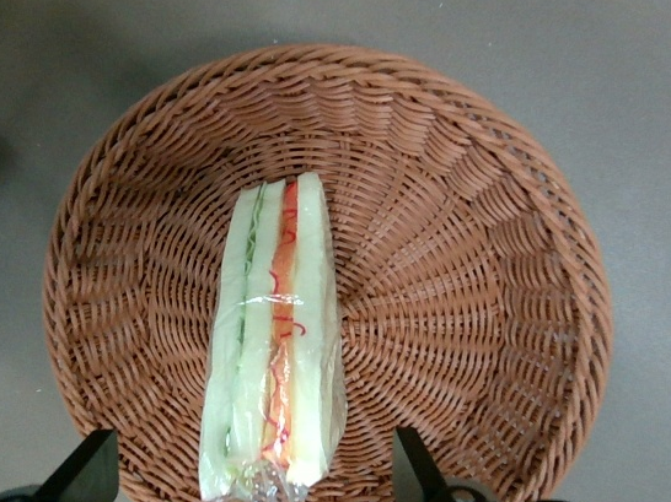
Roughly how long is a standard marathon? About 42 kilometres (26 miles)
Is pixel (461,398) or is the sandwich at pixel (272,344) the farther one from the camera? pixel (461,398)
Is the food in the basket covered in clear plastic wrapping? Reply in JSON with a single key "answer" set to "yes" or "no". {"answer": "yes"}
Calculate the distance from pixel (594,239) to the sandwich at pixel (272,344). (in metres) 0.150 m
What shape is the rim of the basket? The rim of the basket is round.
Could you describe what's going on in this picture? A woven brown basket sits on a plain grey surface, seen from above, with a packaged sandwich lying inside it. The sandwich has white bread with layers of green and orange-red filling. Two dark gripper fingers poke in at the bottom of the view.
